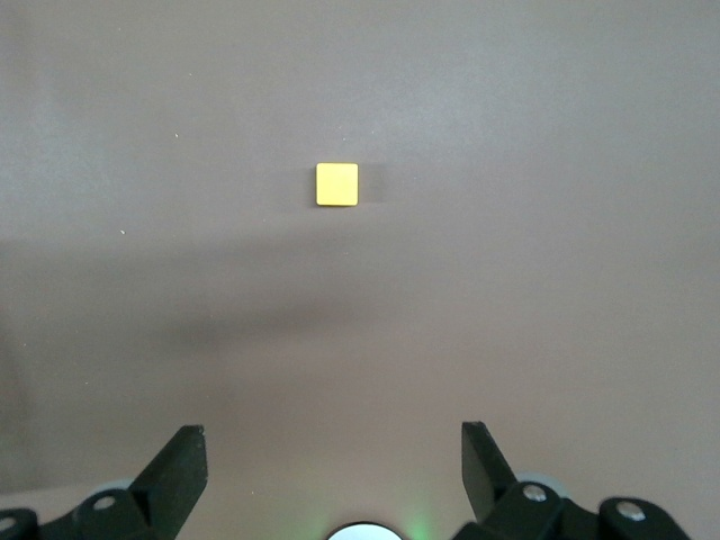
To line the gripper up with the yellow cube at pixel column 335, row 177 in its own frame, it must move 133 mm up.
Along where the gripper points, the separation between its tips and the yellow cube at pixel column 335, row 177 is 400 mm.
